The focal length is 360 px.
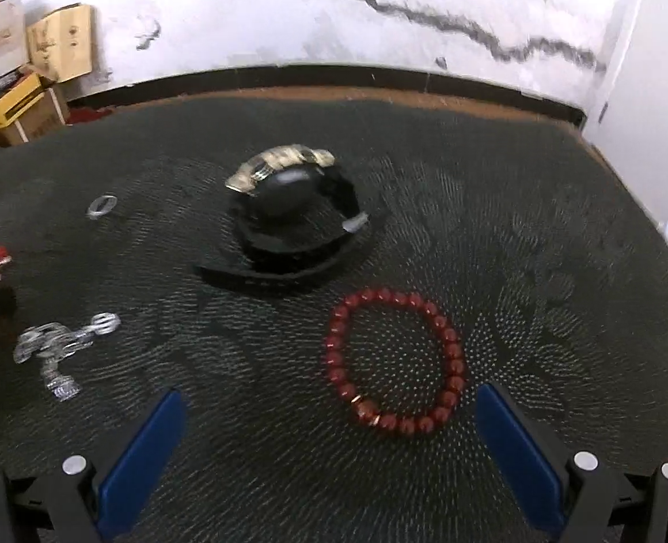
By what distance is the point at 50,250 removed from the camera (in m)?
0.18

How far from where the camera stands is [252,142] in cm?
25.0

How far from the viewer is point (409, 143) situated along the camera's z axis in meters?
0.25

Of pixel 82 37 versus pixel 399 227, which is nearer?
pixel 399 227

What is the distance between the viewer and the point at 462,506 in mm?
107

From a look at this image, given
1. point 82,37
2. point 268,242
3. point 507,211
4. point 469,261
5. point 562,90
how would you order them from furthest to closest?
point 562,90, point 82,37, point 507,211, point 469,261, point 268,242

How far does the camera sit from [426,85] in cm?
129.8

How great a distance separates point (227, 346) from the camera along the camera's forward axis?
0.15m

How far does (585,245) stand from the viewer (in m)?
0.20

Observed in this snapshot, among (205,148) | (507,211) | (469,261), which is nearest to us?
(469,261)

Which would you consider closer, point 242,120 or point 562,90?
point 242,120

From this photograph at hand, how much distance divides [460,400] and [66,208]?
0.29 m

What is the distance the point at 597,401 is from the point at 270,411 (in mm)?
158

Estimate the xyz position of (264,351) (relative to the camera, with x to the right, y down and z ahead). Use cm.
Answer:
(-3.0, 3.5, 14.8)

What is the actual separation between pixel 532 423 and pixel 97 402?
0.564ft

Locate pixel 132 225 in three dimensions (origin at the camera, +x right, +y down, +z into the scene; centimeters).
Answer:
(-12.7, -3.1, 19.6)

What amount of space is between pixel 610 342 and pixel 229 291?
210 mm

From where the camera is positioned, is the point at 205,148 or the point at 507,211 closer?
the point at 507,211

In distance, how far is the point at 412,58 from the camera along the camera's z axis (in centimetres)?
122.3

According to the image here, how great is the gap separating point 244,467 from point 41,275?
179 millimetres

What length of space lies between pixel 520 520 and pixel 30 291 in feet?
0.95

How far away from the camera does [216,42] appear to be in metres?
1.16

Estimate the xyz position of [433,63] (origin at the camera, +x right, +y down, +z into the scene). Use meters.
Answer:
(0.406, -0.858, 1.231)
